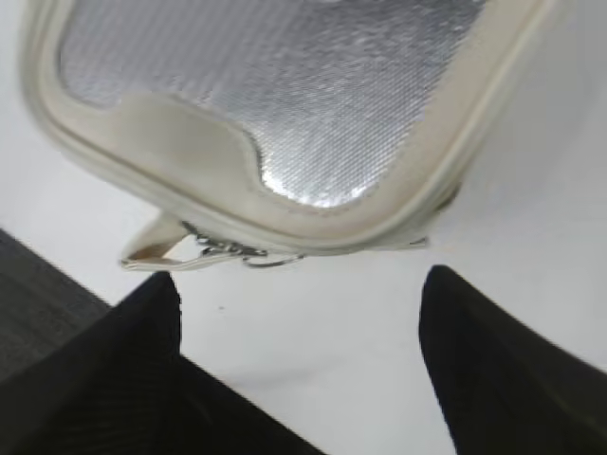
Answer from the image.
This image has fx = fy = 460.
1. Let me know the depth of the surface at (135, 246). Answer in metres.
0.314 metres
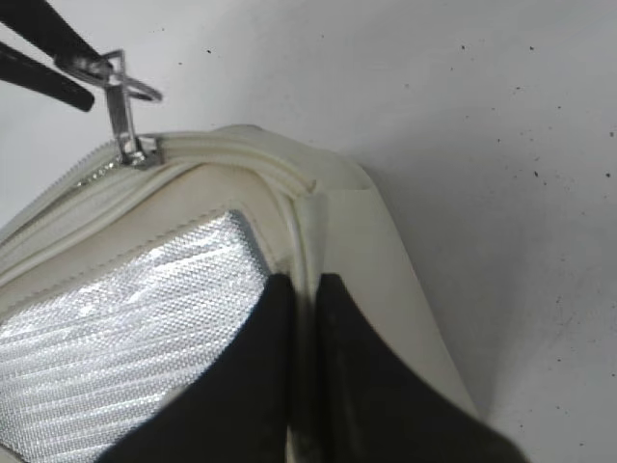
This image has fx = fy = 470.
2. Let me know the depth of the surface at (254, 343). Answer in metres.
0.086 metres
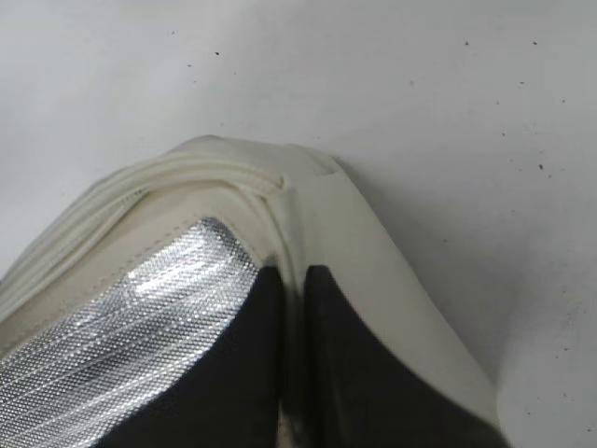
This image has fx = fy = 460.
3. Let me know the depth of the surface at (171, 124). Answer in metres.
0.278 metres
